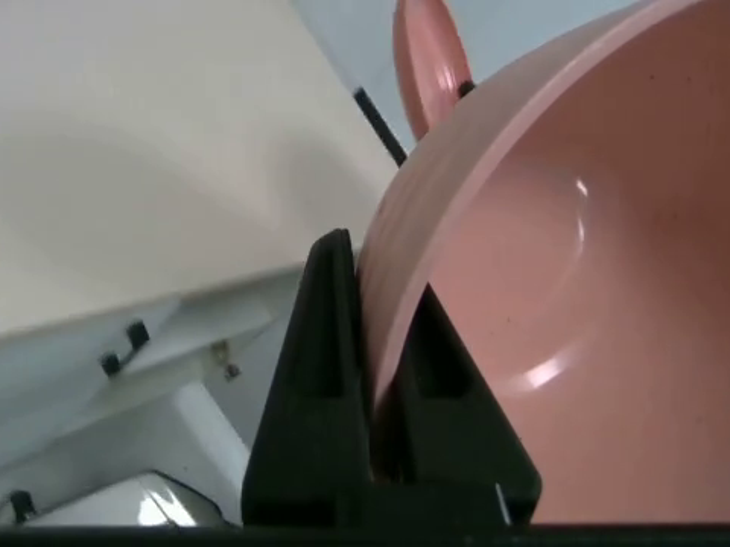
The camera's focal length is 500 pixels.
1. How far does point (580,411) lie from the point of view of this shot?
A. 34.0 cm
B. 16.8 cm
B
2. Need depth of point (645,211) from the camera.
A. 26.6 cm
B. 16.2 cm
B
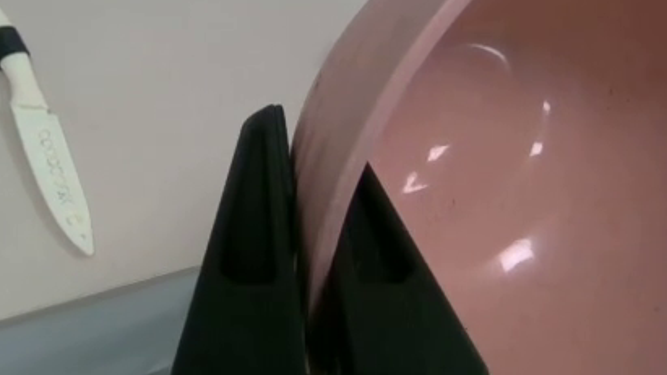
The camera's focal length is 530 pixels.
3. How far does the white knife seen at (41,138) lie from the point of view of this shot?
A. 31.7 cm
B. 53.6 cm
A
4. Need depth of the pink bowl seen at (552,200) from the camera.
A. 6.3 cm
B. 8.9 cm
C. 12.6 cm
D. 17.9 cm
D
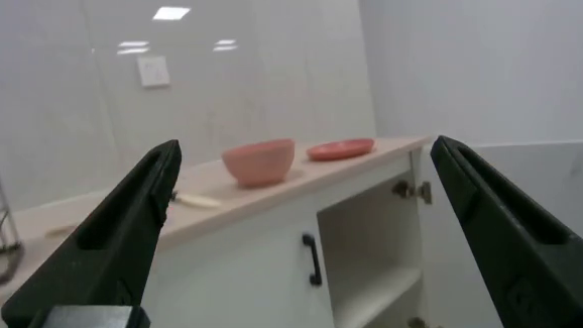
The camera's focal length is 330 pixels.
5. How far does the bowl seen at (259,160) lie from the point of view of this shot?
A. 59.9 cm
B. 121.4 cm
A
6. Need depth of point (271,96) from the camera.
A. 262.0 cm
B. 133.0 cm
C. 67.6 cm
B
